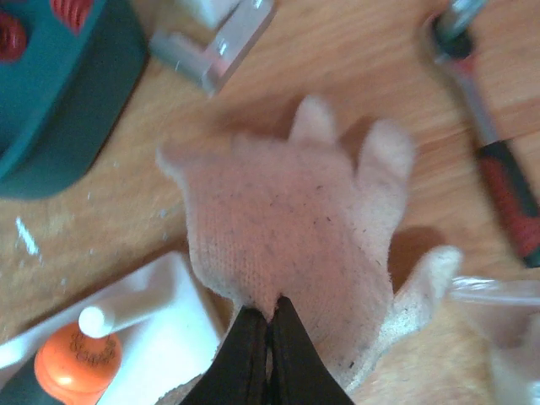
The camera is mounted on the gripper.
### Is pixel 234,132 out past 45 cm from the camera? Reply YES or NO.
NO.

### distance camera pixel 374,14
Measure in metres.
~0.206 m.

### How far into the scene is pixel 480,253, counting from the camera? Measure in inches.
~7.0 in.

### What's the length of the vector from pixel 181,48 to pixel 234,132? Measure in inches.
~2.3 in.

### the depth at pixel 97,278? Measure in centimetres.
~19.8 cm.

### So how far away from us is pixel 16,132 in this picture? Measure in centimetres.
~21.5 cm.

